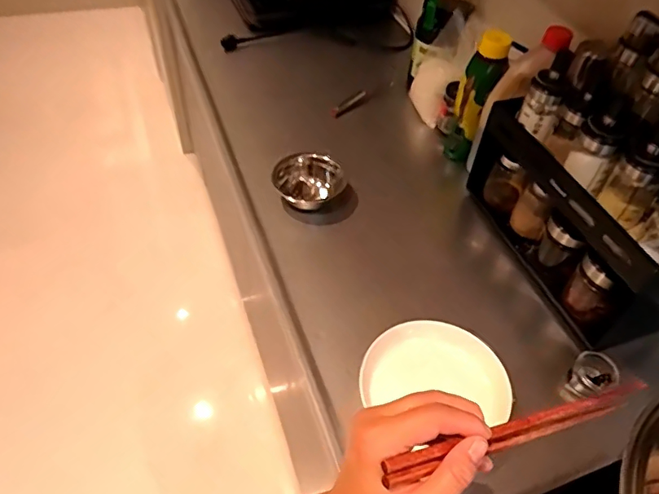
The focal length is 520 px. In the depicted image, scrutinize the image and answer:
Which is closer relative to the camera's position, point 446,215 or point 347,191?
point 347,191

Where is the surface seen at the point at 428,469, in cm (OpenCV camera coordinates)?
(5.9, 13.0, 29.2)

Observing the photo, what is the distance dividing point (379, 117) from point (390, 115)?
0.090 feet

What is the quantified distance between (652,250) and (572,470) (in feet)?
1.022

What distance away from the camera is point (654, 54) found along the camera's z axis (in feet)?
2.267

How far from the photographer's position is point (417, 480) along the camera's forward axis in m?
0.289

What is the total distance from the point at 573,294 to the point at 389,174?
1.595ft

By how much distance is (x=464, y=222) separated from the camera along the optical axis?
1030 mm

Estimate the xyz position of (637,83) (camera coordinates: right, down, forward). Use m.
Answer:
(0.444, -0.234, 0.738)

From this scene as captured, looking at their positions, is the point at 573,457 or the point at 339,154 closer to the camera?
the point at 573,457

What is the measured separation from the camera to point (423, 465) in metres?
0.291

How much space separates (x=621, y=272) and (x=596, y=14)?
61.6cm

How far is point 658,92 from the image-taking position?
0.693 m

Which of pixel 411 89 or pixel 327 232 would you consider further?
pixel 411 89

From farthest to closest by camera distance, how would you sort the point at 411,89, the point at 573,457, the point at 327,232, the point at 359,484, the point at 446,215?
the point at 411,89, the point at 446,215, the point at 327,232, the point at 573,457, the point at 359,484

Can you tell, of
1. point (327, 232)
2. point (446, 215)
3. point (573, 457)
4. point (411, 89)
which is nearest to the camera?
point (573, 457)

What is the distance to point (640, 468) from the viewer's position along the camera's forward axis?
466 millimetres

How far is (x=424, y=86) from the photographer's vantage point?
1178mm

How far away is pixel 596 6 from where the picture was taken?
3.332 feet

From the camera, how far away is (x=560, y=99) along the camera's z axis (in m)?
0.789

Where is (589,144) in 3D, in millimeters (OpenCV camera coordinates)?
(374, -146, 733)

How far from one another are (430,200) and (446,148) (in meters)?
0.113

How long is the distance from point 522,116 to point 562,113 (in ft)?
0.214
